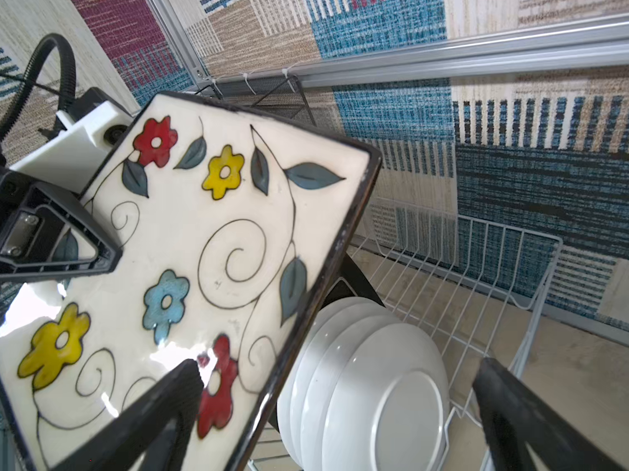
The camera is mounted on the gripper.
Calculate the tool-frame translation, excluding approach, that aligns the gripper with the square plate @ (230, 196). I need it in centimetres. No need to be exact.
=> 6 left / 2 up
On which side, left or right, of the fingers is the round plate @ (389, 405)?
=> right
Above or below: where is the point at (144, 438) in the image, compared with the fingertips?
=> below
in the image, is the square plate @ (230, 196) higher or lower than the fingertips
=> higher
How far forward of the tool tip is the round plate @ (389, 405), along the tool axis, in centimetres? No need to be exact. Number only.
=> 11
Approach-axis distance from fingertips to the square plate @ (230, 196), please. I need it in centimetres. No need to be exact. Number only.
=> 10
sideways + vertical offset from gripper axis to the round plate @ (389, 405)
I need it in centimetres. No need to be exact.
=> 5 right / 19 down
